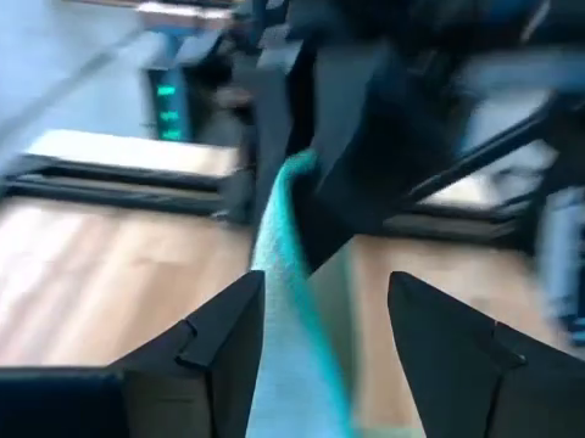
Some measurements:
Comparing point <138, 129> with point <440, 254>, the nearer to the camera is point <440, 254>.
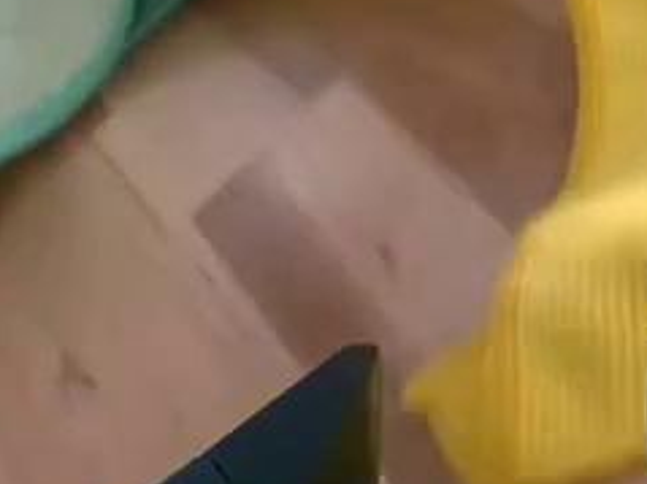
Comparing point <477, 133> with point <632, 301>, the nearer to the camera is point <632, 301>.
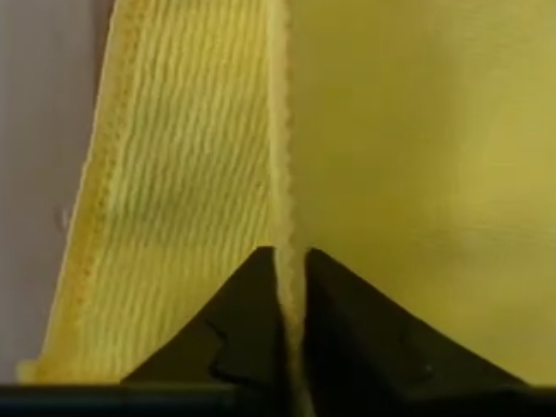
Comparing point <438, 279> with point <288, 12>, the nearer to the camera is point <288, 12>.
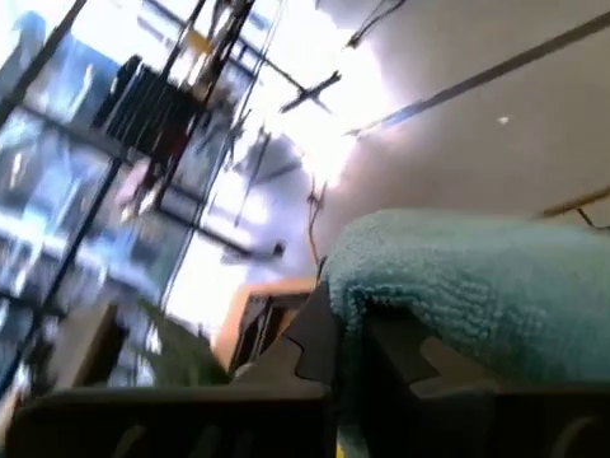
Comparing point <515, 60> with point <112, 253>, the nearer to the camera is point <515, 60>.
